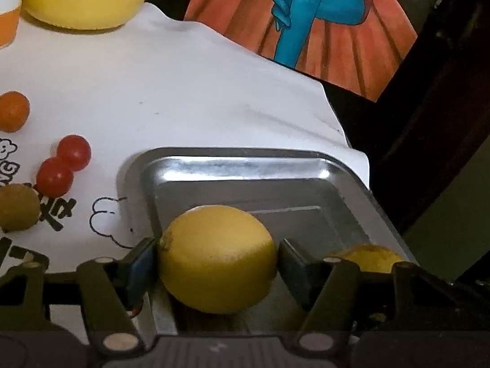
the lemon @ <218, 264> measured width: 5.1 centimeters
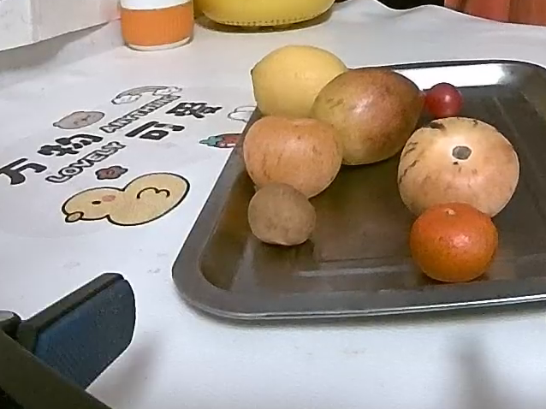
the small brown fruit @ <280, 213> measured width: 2.9 centimeters
